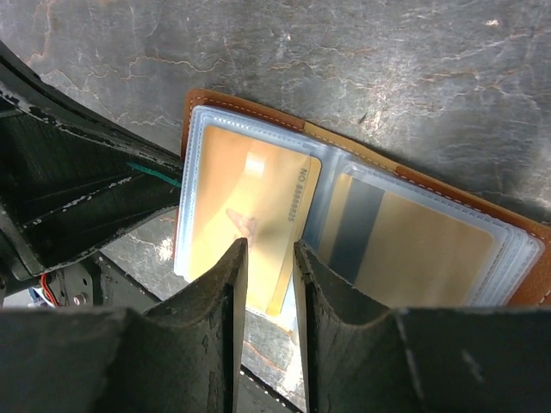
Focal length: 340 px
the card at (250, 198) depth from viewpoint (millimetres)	146
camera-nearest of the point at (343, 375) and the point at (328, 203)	point at (343, 375)
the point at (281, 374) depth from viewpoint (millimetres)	190
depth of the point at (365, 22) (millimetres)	118
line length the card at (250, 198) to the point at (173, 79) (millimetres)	82
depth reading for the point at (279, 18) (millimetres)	135
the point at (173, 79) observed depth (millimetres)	176
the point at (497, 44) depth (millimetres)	99
